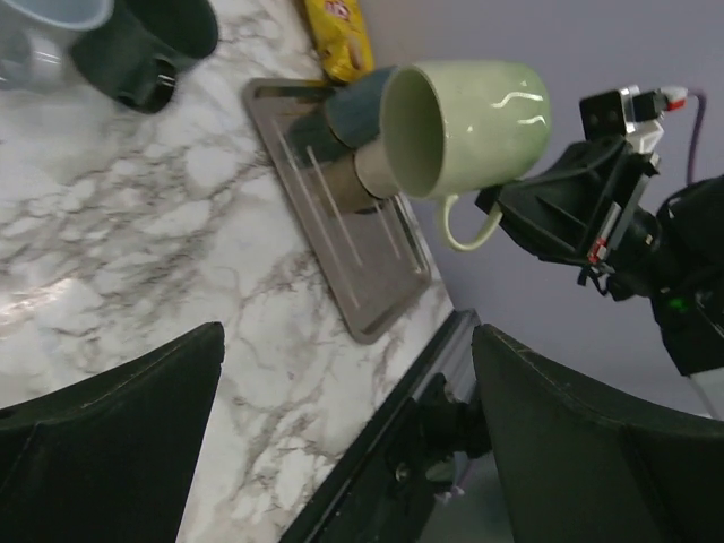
Suppose this photo were printed on window glass so it reads correctly from indoors. Seen from outdoors, is the cream mug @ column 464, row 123 to the right or left of the handle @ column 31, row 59?
Left.
In a pixel editor, which arrow, right or left, would you hold to drag a marker placed on the cream mug over to the handle?
Left.
